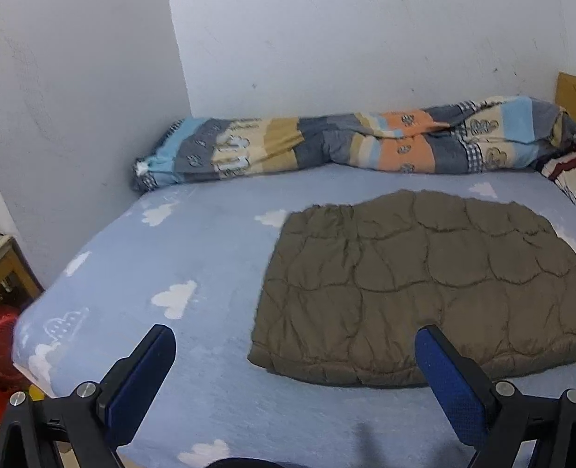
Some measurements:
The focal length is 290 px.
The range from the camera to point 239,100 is 130.9 centimeters.
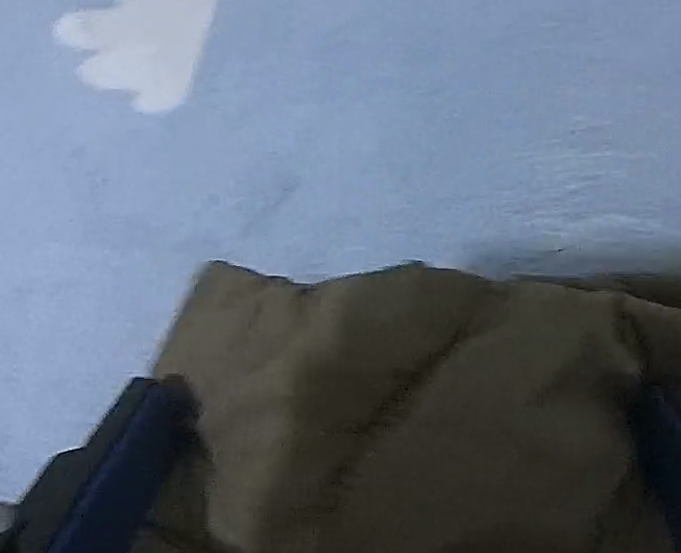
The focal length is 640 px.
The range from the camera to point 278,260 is 20.3 centimeters.
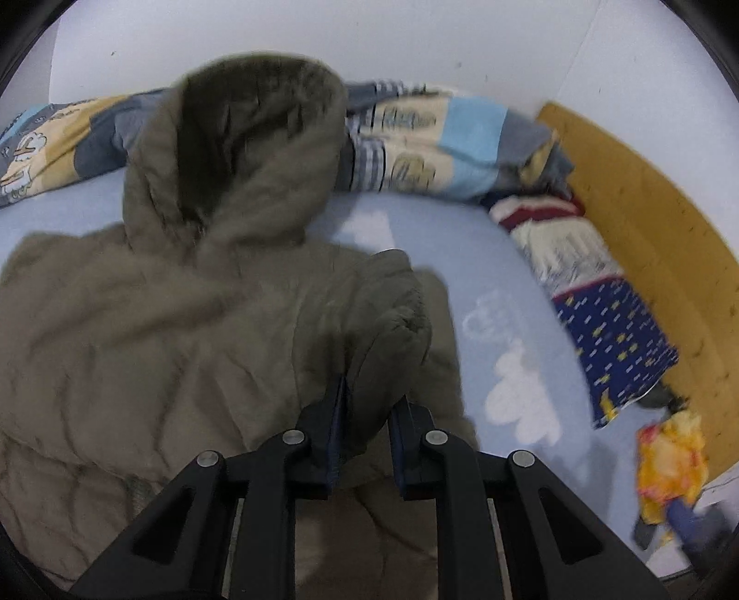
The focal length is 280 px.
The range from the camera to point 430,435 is 7.7 centimeters.
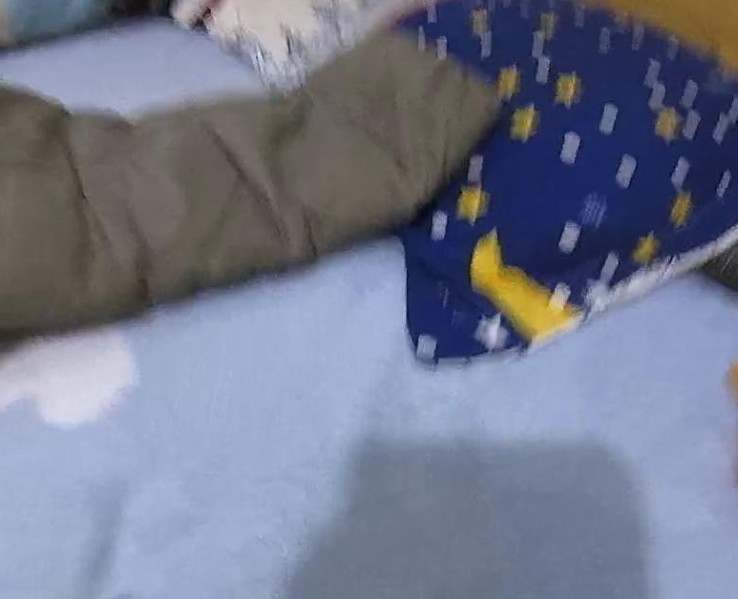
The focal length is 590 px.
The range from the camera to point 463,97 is 28.3 centimeters.
